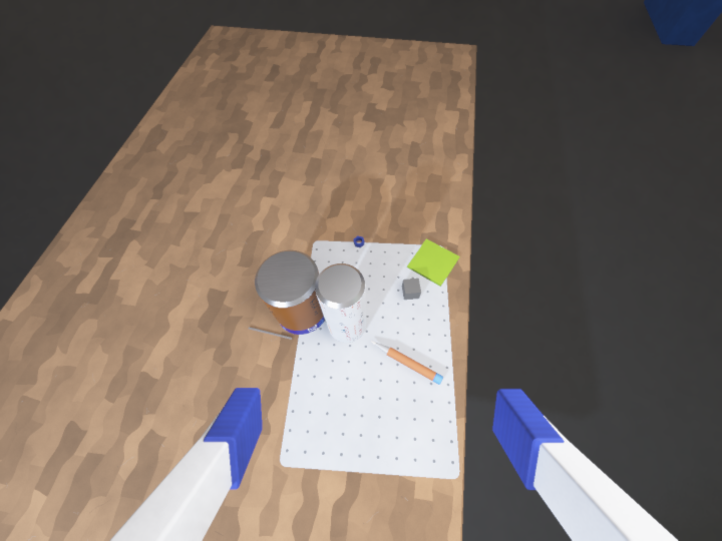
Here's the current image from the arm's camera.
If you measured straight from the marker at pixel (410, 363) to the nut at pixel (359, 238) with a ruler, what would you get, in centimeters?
around 20.8 centimeters

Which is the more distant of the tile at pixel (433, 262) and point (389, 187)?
point (389, 187)

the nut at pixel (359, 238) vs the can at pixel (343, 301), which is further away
the nut

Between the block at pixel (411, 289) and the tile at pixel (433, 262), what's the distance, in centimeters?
around 6.6 centimeters

